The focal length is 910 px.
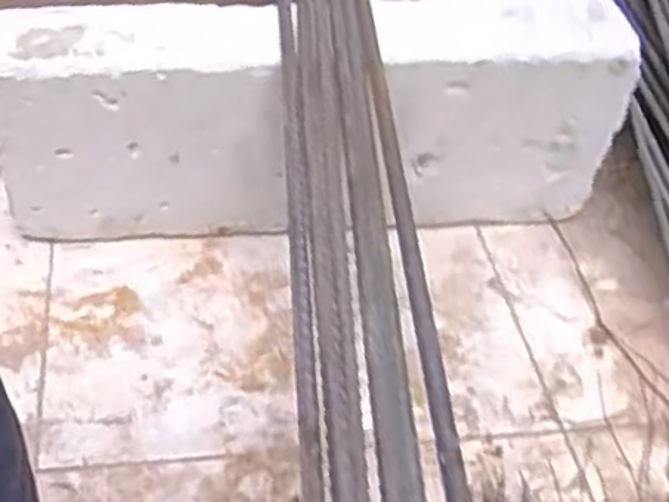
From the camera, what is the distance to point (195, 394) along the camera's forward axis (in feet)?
2.37

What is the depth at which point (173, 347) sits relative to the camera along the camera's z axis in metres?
0.75

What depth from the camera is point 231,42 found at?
0.72 meters

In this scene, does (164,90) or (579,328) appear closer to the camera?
(164,90)

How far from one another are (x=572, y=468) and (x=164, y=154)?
0.40 metres

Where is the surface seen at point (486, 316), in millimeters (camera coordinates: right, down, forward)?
(128, 56, 810)

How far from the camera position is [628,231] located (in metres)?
0.91

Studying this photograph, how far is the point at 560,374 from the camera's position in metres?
0.77

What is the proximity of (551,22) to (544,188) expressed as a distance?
0.16 metres

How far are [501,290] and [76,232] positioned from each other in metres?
0.39

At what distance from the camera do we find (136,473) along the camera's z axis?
26.35 inches

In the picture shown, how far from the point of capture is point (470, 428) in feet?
2.38

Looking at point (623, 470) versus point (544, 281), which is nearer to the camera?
point (623, 470)

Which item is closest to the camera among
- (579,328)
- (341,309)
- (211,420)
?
(341,309)

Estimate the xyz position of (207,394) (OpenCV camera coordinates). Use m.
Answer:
(-0.102, 0.115, 0.725)

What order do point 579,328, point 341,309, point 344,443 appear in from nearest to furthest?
point 344,443
point 341,309
point 579,328

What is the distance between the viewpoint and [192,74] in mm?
702

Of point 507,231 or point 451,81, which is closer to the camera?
point 451,81

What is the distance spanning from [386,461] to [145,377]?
32.9 centimetres

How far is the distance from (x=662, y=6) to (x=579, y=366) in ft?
1.51

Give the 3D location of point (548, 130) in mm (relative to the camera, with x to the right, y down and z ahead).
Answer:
(181, -104, 806)

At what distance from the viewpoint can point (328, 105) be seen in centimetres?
65.9

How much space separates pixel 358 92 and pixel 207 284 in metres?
0.24
